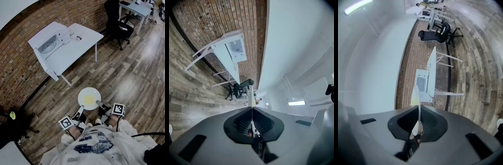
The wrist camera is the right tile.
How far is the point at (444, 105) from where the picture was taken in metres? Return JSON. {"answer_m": 1.20}
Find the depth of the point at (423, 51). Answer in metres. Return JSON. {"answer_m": 1.29}
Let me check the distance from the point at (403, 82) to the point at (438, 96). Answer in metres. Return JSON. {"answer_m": 0.97}
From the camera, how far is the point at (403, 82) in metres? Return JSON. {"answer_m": 1.18}
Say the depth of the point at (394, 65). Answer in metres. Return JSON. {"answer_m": 1.05}
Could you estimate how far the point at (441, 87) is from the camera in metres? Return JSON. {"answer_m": 1.25}
